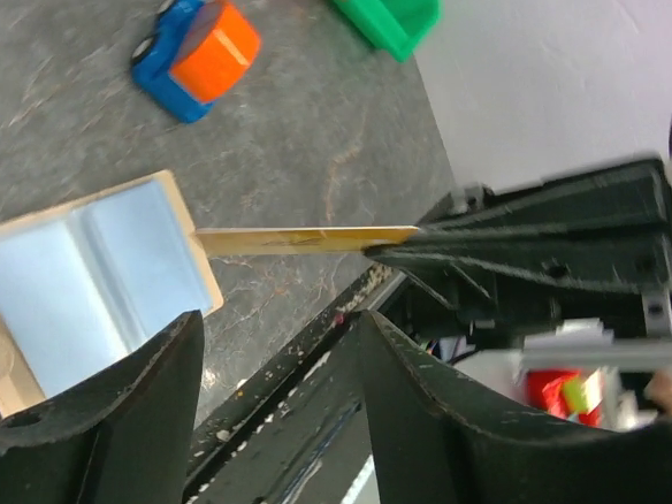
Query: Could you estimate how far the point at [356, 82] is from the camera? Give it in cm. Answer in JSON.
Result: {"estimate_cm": 57.4}
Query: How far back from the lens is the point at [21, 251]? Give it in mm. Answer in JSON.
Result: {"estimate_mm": 243}
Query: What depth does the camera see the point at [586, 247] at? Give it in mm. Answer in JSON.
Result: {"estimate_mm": 223}
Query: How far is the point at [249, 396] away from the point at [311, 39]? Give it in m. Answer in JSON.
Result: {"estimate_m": 0.360}
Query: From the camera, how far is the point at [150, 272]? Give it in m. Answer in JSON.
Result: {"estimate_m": 0.305}
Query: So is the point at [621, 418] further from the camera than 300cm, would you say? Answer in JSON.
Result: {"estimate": false}
